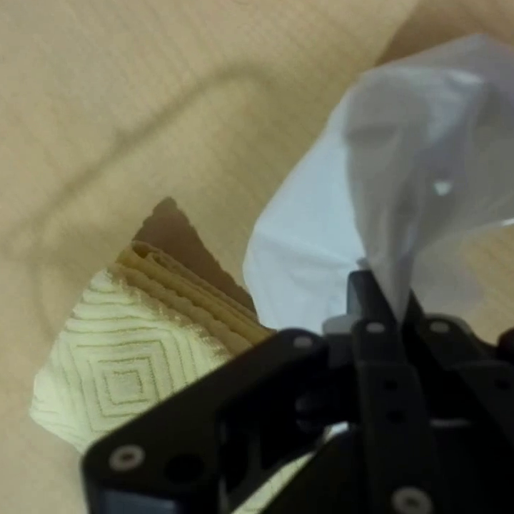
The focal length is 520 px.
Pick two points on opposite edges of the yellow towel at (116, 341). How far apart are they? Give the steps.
True size ~ 14.4 cm
Edge pixels: (34, 393), (209, 284)
Size in the image = sqrt((209 - 34)**2 + (393 - 284)**2) = 206 px
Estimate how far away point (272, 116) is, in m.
0.325
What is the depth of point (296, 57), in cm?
31.2
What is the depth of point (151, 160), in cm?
35.9
